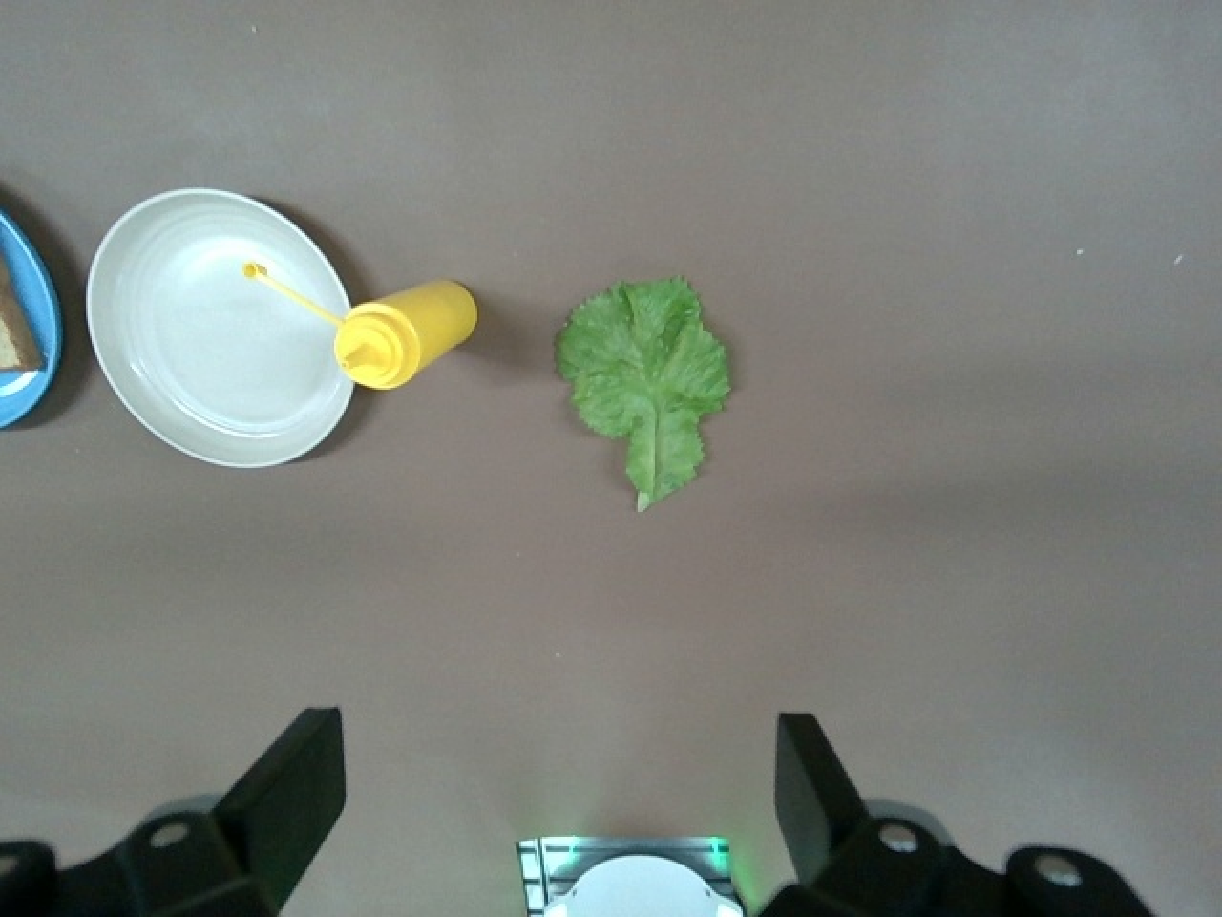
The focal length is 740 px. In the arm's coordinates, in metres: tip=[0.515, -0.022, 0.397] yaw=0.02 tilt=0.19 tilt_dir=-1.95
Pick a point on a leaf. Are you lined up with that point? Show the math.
Leaf: at (638, 354)
Where the gripper would land: (633, 393)
Gap right in the image ≈ 0.004 m
Gap up in the image ≈ 0.028 m
Image right, in the arm's axes = (cos(yaw), sin(yaw)) = (cos(0.02), sin(0.02)) = (1.000, 0.020)
Image up, in the arm's axes = (-sin(yaw), cos(yaw)) = (-0.020, 1.000)
Move = gap right × image right + gap up × image up = 0.004 × (1.000, 0.020) + 0.028 × (-0.020, 1.000) = (0.003, 0.028) m
Goal = tip + move = (0.515, -0.022) + (0.003, 0.028) = (0.518, 0.006) m
Length of the move = √(0.003² + 0.028²) = 0.028 m
Lined up (within 0.02 m)? 0.028 ≥ 0.02, so no
